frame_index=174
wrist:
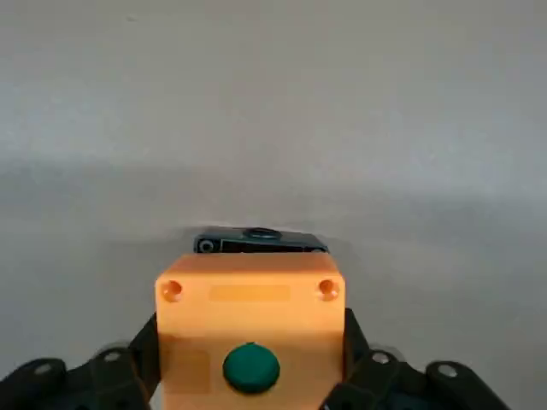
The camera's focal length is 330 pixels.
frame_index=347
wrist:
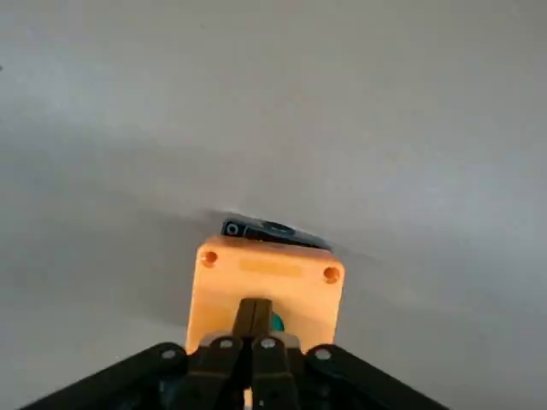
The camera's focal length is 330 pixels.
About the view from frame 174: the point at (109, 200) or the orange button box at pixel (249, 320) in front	The orange button box at pixel (249, 320).
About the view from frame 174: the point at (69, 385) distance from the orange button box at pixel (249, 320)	5.8 centimetres.
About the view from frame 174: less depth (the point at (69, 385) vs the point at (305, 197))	The point at (69, 385).
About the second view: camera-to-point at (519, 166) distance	23.1 centimetres.
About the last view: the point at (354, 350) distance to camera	23.9 centimetres.
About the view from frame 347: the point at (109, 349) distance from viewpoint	23.4 centimetres.
